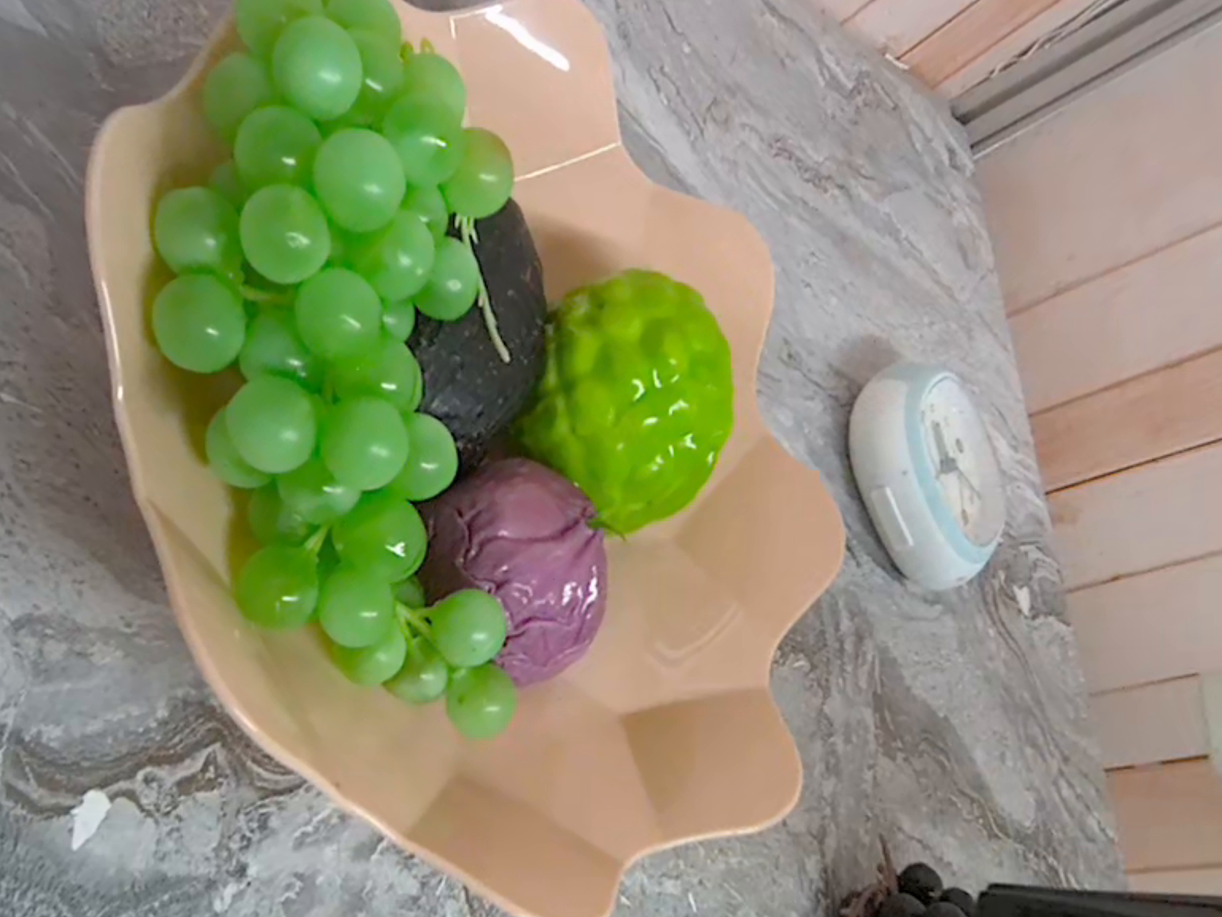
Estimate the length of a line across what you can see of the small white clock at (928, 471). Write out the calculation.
Real size ≈ 10.1 cm
Edges: (886, 372), (973, 576)
Size in pixels = √((973 - 886)² + (576 - 372)²) = 222 px
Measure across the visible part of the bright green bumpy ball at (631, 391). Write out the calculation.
Real size ≈ 6.3 cm
Edges: (556, 314), (711, 473)
Size in pixels = √((711 - 556)² + (473 - 314)²) = 222 px
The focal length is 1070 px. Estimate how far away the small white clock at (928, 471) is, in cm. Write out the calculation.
Distance = focal length × real size / size in pixels = 1070 × 10.1 / 222 = 48.7 cm
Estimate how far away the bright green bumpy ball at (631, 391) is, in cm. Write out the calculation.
Distance = focal length × real size / size in pixels = 1070 × 6.3 / 222 = 30.4 cm
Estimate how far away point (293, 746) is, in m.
0.219
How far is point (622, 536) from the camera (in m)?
0.368
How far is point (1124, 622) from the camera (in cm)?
74.2
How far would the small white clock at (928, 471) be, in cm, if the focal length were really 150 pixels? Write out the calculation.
Distance = focal length × real size / size in pixels = 150 × 10.1 / 222 = 6.8 cm
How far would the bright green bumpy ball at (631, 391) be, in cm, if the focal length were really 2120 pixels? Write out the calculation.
Distance = focal length × real size / size in pixels = 2120 × 6.3 / 222 = 60.2 cm
